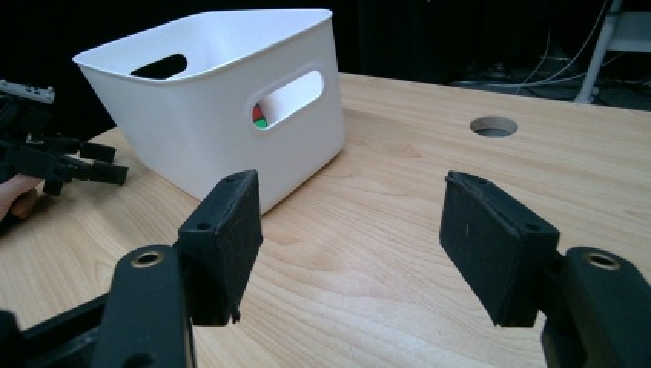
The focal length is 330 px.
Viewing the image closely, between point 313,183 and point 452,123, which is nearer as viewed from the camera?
point 313,183

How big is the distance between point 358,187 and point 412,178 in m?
0.05

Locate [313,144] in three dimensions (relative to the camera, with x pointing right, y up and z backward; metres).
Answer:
(-0.011, 0.039, -0.332)

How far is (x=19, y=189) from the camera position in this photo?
36.4cm

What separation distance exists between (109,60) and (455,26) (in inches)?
63.17

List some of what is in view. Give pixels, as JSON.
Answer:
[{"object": "cube", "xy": [260, 117]}]

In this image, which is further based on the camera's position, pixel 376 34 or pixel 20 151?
pixel 376 34

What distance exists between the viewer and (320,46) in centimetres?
29.3

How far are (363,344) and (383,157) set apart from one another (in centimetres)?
20.9

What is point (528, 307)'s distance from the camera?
7.3 centimetres

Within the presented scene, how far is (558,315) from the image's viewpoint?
66 millimetres

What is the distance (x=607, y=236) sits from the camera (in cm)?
24.1

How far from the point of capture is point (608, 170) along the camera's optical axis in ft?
0.96

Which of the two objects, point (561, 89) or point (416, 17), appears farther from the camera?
point (561, 89)

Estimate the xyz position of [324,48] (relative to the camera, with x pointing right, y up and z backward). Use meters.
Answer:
(0.000, 0.122, -0.299)

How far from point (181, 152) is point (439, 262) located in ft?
0.76

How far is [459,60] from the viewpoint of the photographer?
5.874 ft

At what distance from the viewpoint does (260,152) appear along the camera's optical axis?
0.931 feet
